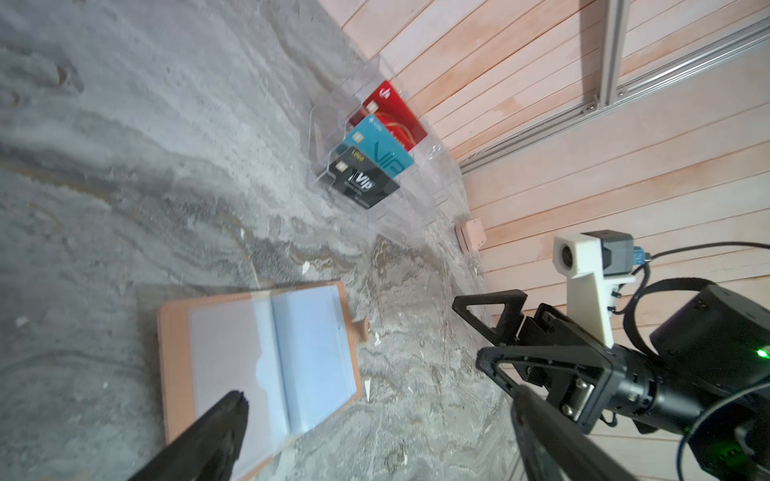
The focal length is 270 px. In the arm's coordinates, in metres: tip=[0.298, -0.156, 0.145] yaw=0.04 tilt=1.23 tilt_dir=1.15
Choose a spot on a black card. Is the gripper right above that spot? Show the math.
Black card: pixel (359, 179)
Spot straight below the gripper: (215, 407)
Gap right in the picture ~ 0.075 m
Gap up in the picture ~ 0.205 m
Picture right, in the arm's axes = (cos(yaw), sin(yaw)) = (cos(0.04), sin(0.04)) = (0.999, 0.040)
Picture up, in the arm's axes = (-sin(yaw), cos(yaw)) = (-0.040, 0.999)
Move = gap right * picture right + gap up * picture up = 0.075 * (0.999, 0.040) + 0.205 * (-0.040, 0.999) = (0.067, 0.208) m
Target = tip + move = (0.298, -0.156) + (0.067, 0.208) = (0.365, 0.052) m
Distance to move = sqrt(0.067**2 + 0.208**2) = 0.219 m
Lined up (within 0.02 m)? 0.219 >= 0.02, so no
